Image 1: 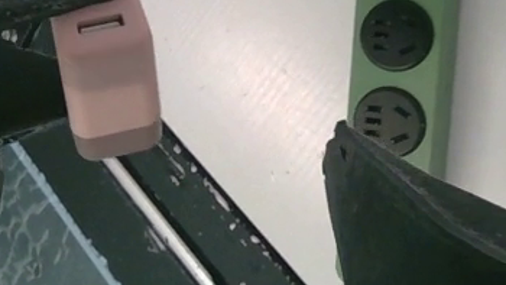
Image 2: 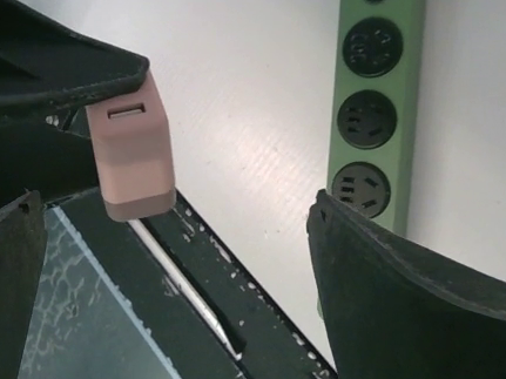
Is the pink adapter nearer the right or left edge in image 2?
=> left
